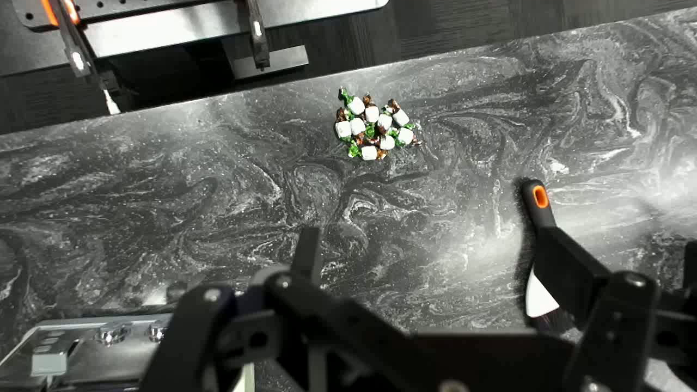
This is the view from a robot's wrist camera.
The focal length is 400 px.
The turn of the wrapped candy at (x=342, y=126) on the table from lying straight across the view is 87 degrees.
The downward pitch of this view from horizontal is 73 degrees.
